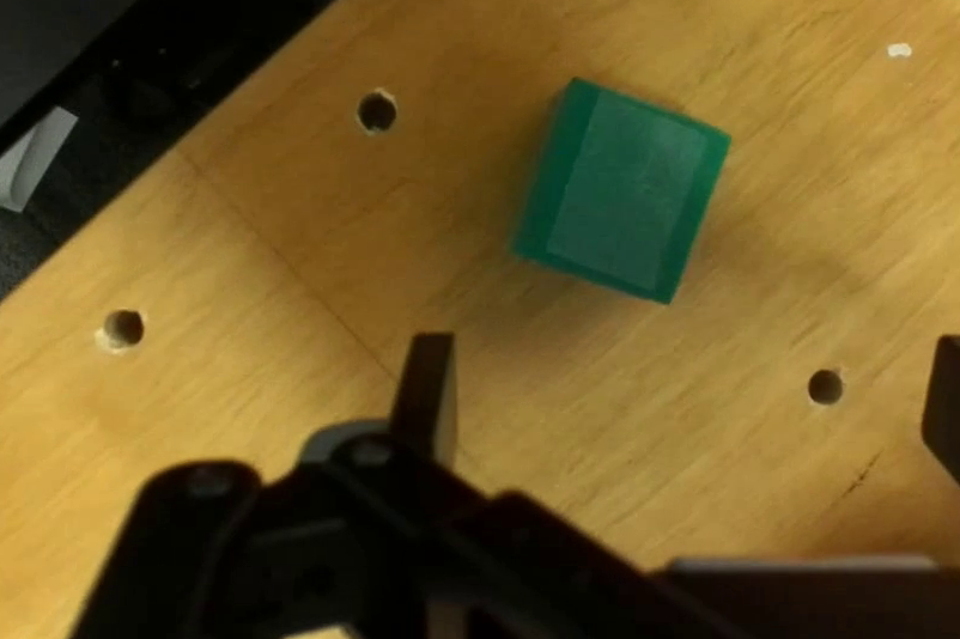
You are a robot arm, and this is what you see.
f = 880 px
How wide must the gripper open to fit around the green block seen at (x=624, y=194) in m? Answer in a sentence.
That'd be about 0.040m.

